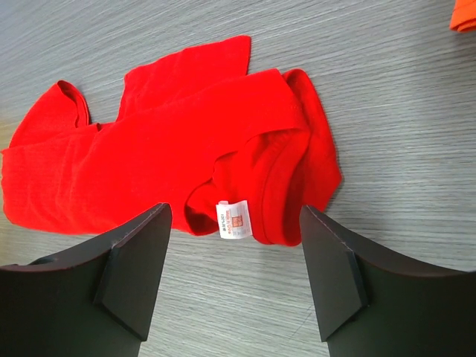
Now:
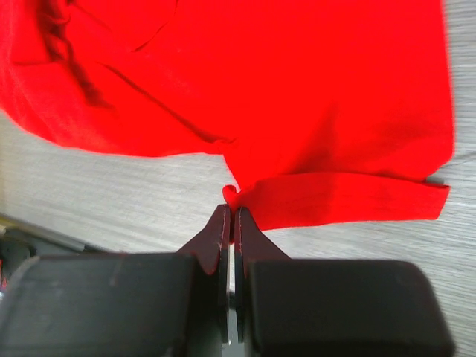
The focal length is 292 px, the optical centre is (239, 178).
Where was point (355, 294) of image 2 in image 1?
on the gripper
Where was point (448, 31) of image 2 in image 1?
[339, 155]
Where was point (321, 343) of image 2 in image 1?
on the gripper
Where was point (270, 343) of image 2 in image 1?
on the gripper
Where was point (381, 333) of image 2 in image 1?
on the gripper
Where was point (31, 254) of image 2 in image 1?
out of view
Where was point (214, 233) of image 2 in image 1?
on the gripper
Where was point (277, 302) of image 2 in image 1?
on the gripper
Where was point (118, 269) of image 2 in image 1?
on the gripper
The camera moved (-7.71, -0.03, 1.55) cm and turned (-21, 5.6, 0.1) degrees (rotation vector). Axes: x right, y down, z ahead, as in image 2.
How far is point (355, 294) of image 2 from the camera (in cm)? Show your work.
In image 1: it moves with the camera, so can't triangulate
Depth ≈ 3.2 cm
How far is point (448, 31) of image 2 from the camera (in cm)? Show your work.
In image 1: (339, 155)
Lens distortion: small
Without the rotation = (339, 155) rotated by (21, -5.6, -0.1) degrees = (316, 41)
Shift in x = 316 - 448 = -132 px
Pixels from centre = 316 - 239 = 77 px
Depth = (focal length · move right - pixels from centre · move ahead) / shift = (292 · (-7.71) - 77 · 1.55) / (-132) = (-2251.32 - 119.35) / (-132) = -2370.67 / (-132) = 18.0 cm
